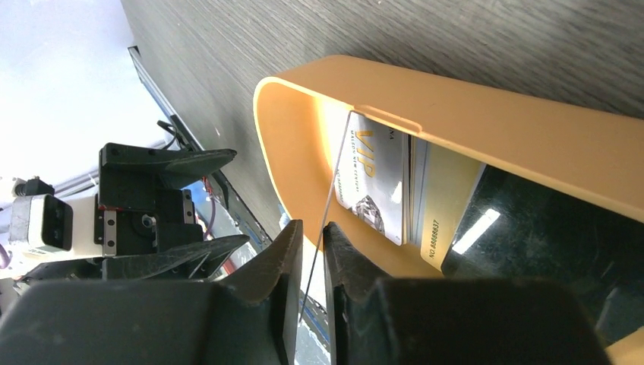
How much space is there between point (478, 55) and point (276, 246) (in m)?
0.09

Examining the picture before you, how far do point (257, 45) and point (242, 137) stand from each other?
135 millimetres

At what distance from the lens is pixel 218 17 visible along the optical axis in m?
0.26

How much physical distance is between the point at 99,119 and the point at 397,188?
802mm

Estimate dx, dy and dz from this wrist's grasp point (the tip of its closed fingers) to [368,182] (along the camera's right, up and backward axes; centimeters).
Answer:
(2.9, 2.0, -1.7)

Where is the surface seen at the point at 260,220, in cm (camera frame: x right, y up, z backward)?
(-7.9, -4.7, -45.2)

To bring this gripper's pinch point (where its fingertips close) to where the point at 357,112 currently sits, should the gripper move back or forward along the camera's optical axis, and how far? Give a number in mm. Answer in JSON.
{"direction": "back", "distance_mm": 44}

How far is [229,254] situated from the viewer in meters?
0.32

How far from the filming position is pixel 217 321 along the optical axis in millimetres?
38

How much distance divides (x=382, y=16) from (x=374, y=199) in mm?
84

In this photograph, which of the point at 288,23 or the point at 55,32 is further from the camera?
the point at 55,32

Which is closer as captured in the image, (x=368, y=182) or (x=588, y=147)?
(x=588, y=147)

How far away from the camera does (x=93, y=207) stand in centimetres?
30.5

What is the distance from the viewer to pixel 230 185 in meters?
0.50

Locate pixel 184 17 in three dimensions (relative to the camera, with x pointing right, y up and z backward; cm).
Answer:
(-13.1, 16.5, -32.0)

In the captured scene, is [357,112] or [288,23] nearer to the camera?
[357,112]

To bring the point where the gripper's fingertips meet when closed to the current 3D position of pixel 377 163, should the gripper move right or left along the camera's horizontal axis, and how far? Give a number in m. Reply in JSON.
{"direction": "right", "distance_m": 0.031}

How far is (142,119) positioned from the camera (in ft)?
2.65

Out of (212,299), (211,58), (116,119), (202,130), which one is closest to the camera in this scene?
(212,299)

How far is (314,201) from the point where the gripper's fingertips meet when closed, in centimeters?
5.4

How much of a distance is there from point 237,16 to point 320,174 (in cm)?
13.0

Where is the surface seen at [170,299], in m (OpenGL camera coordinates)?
(-0.015, -0.011, -0.033)

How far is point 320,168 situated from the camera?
0.20 m

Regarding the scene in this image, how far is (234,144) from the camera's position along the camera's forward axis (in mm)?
382

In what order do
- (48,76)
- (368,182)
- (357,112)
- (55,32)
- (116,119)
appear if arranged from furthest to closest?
1. (116,119)
2. (48,76)
3. (55,32)
4. (368,182)
5. (357,112)

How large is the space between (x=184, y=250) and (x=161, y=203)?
85mm

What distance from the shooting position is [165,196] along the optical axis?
0.36 meters
